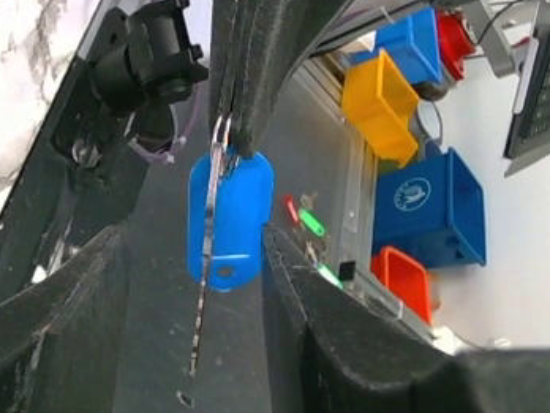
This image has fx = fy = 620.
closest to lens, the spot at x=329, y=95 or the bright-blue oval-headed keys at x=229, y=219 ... The bright-blue oval-headed keys at x=229, y=219
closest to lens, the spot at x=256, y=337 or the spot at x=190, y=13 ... The spot at x=190, y=13
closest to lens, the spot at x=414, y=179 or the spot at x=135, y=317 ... The spot at x=135, y=317
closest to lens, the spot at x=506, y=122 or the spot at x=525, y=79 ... The spot at x=525, y=79
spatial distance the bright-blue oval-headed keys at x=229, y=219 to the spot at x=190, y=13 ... 0.422 metres
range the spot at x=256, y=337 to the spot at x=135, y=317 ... 0.193 metres
